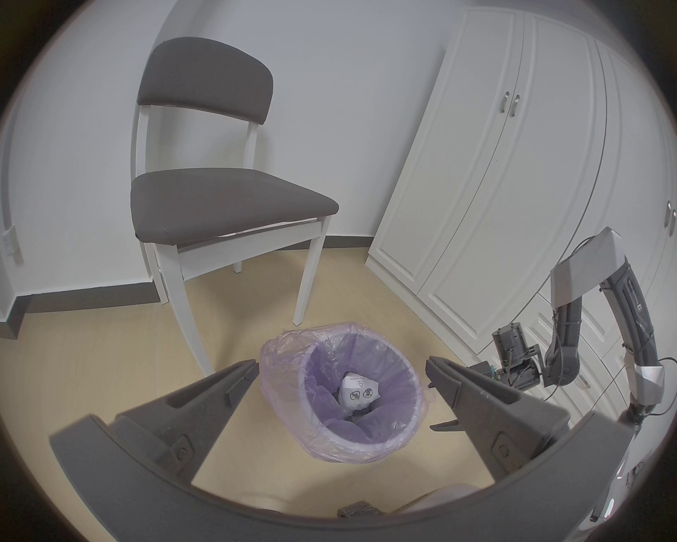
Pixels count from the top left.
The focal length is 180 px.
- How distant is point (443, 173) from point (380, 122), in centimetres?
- about 47.2 centimetres
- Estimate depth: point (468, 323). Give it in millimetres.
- about 667 millimetres
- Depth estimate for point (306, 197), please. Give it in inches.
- about 13.6 inches
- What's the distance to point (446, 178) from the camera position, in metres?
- about 0.669 metres
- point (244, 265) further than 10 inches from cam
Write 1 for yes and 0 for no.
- 1
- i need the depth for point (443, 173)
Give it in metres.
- about 0.673 metres
